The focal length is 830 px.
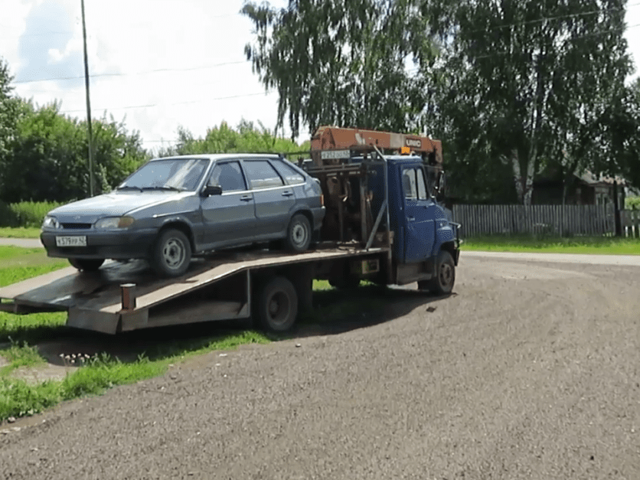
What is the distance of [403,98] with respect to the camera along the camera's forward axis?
37.2m

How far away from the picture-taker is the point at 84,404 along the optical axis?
264 inches

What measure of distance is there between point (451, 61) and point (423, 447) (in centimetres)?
3214

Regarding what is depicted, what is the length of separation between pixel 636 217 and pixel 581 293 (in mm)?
18399

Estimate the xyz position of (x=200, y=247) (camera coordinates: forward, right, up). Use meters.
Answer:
(10.14, -1.46, -0.09)

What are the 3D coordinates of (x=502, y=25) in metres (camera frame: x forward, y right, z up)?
(34.52, 7.62, 8.94)

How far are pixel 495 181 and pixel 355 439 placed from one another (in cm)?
3519

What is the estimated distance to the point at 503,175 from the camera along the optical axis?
3956cm

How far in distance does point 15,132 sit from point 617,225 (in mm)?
40313

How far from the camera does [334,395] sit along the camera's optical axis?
6.89 m

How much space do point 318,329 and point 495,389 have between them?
4349mm

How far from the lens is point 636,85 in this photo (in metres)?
35.1

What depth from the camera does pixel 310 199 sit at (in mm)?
11929

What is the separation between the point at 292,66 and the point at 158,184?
28718 millimetres

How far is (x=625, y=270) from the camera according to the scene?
1870 cm

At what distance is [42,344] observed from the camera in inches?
377

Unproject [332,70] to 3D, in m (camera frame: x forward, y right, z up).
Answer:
(37.98, 0.58, 7.78)

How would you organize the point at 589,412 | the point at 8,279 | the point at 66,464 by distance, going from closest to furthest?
the point at 66,464 < the point at 589,412 < the point at 8,279

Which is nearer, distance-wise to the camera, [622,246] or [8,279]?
[8,279]

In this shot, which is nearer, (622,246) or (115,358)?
(115,358)

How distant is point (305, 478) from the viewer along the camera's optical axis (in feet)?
16.2

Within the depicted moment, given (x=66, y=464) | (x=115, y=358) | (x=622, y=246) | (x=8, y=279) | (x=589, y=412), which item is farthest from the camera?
(x=622, y=246)

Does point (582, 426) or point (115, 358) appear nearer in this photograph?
point (582, 426)
